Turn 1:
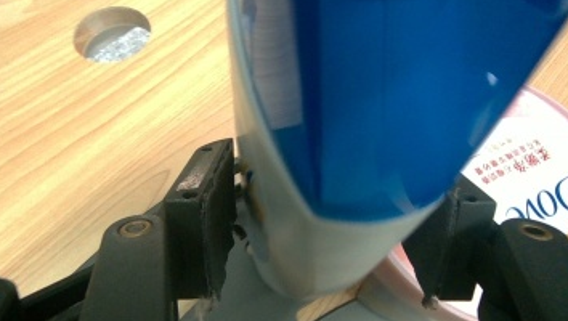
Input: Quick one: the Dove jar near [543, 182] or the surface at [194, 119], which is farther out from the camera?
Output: surface at [194, 119]
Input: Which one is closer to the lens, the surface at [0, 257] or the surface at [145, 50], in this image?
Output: surface at [0, 257]
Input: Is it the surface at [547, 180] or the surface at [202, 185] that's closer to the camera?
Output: surface at [202, 185]
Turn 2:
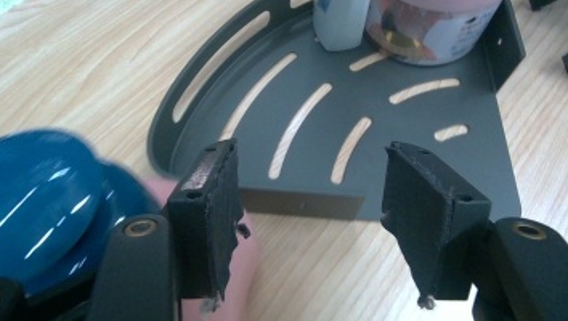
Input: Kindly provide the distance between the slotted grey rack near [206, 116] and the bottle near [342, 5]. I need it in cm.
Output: 11.9
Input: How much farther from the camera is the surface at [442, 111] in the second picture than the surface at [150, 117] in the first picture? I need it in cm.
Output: 3.8
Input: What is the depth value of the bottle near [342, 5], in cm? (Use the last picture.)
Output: 22.9
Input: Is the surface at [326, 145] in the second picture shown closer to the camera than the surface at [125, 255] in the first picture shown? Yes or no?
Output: no
